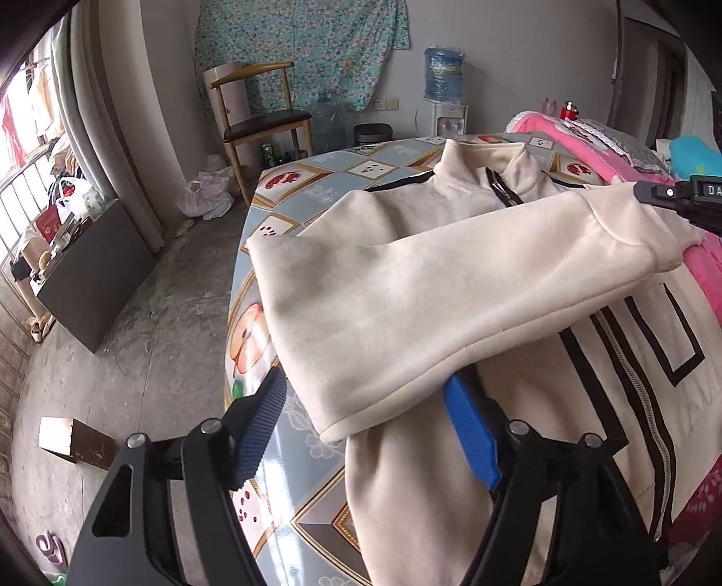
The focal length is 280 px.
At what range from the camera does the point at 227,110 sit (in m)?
1.177

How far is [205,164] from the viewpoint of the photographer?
132.1 cm

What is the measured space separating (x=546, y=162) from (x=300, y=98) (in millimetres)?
1614

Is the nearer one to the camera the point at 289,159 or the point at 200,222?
the point at 200,222

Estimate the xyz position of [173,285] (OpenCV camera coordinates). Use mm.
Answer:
(-788, -77, 977)

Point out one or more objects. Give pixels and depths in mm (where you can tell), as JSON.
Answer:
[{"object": "glossy blue fruit-patterned tabletop", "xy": [316, 180], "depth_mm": 396}, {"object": "dark seat", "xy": [266, 122], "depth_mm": 1027}, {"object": "ribbed cuff", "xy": [429, 298]}]

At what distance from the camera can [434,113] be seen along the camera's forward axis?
1.424 metres

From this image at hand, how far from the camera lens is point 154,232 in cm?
107.9

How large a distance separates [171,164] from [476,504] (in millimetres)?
1667

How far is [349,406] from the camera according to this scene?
0.120 meters

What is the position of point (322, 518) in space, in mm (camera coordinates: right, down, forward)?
(-23, 132, 132)

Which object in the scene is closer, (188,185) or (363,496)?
(363,496)

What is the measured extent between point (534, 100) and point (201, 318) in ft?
8.671

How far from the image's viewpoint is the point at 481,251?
155mm

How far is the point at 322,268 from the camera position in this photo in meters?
0.187

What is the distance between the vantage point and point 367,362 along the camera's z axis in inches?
5.25

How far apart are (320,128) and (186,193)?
2.865ft

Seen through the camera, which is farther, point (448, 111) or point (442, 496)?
point (448, 111)
